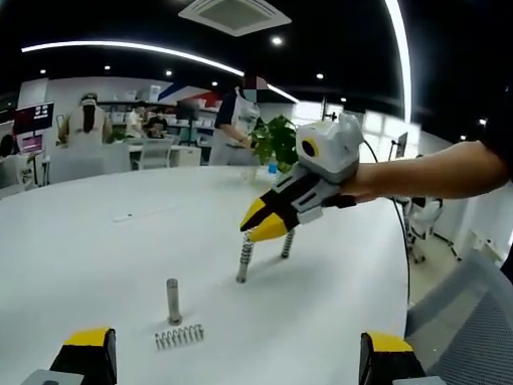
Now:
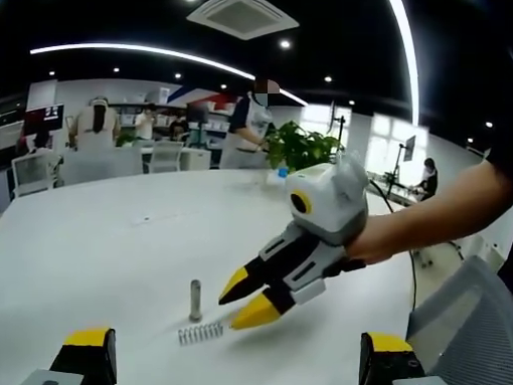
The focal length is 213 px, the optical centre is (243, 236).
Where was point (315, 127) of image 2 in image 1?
[306, 124]
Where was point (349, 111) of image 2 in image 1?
[341, 108]
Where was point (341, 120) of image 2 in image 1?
[332, 116]
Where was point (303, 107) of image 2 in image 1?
[294, 104]
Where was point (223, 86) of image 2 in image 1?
[214, 84]
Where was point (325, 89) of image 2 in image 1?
[316, 87]
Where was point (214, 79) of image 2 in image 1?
[205, 77]
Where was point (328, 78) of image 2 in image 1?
[320, 75]
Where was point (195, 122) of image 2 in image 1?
[186, 119]
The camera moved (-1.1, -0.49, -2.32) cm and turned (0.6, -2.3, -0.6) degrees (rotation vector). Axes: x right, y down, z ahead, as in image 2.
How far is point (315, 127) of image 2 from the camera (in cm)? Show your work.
In image 1: (306, 124)
Lens distortion: too large to triangulate
Depth by eye ≈ 486.5 cm
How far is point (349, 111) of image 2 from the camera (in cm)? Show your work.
In image 1: (341, 108)
Lens distortion: too large to triangulate
Depth by eye ≈ 423.1 cm
